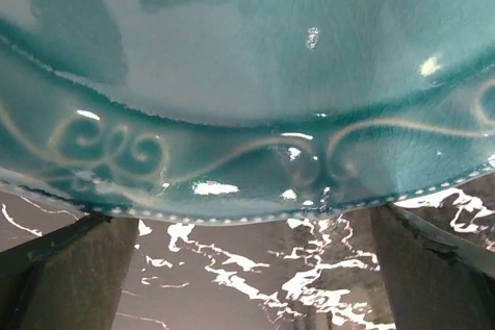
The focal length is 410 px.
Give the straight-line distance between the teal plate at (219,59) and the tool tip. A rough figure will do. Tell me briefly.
The teal plate at (219,59) is 6 cm away.

